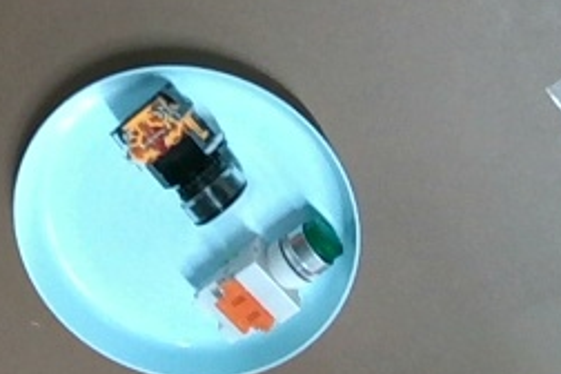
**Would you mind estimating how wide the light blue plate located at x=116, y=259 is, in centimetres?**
18.3cm

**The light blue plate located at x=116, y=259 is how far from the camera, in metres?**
0.480m

